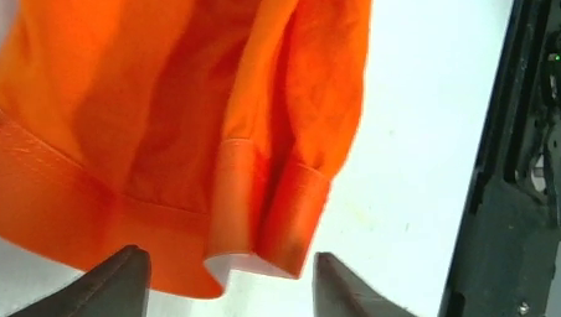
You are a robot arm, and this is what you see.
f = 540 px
[request] Give me the depth of the spot at (456, 164). [inches]
[reply] 14.0 inches.
[request] dist the spot at (488, 32) to the spot at (478, 292)? [inches]
[reply] 7.1 inches.
[request] Estimate the camera's range to the spot at (279, 311). [inches]
[reply] 9.9 inches.
